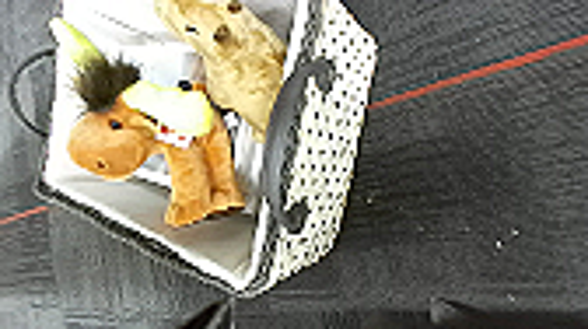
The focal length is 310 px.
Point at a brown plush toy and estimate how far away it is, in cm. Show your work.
Pixel: (239, 47)
Edge pixels: (208, 71), (272, 29)
Size in the image = sqrt((272 - 208)**2 + (71 - 29)**2) = 77 px
Actual size ~ 7.1 cm
Distance from the camera = focal length * actual size / size in the image = 310 * 7.1 / 77 = 28.6 cm
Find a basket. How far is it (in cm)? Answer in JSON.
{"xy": [243, 250], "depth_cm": 32.4}
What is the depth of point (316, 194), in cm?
32.0
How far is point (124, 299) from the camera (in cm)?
62.1
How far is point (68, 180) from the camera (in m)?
0.442
